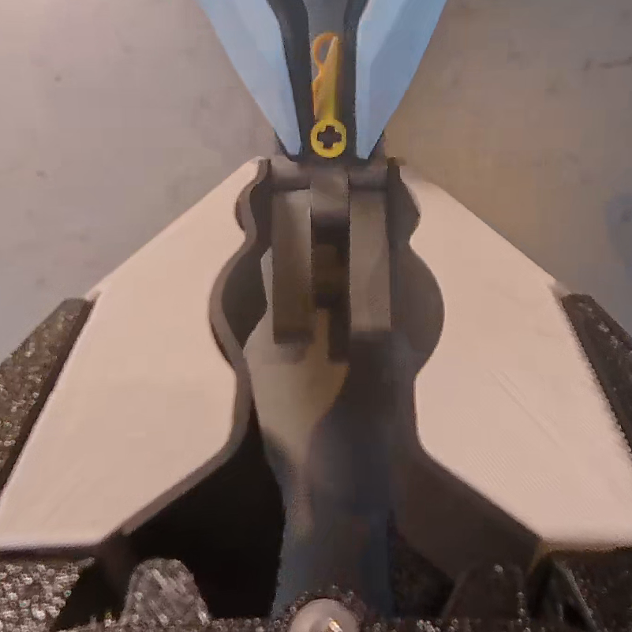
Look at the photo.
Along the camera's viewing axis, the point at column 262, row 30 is 10.3 cm out.
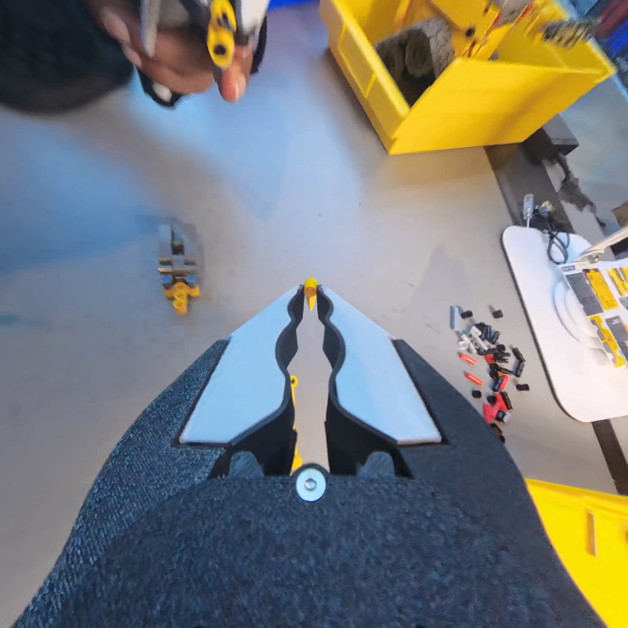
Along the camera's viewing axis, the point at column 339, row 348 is 9.6 cm out.
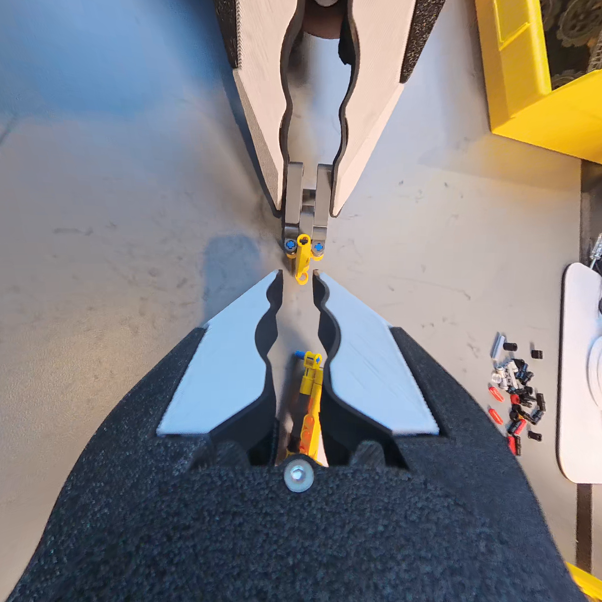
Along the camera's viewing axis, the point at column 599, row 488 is 28.8 cm out.
